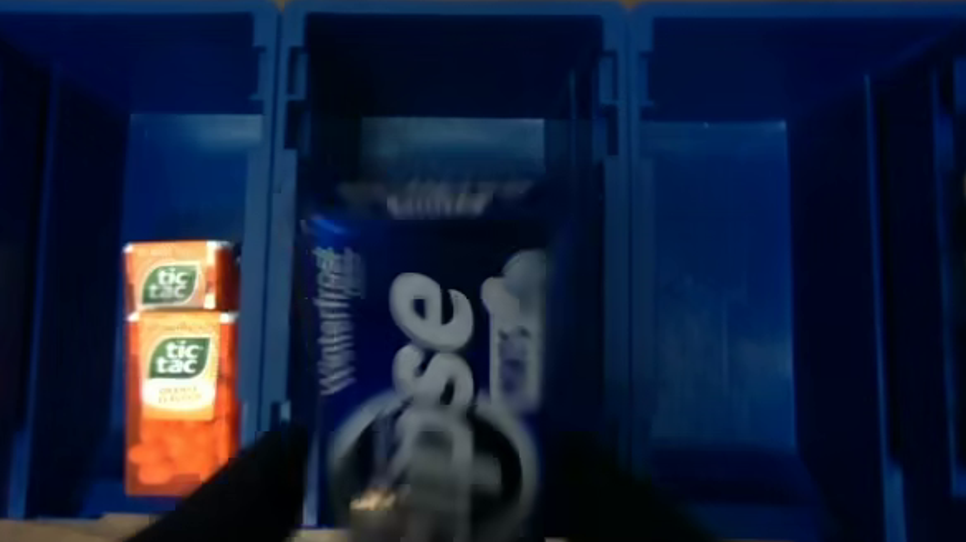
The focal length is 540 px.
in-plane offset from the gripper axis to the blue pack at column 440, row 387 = right 0 mm, up 14 mm
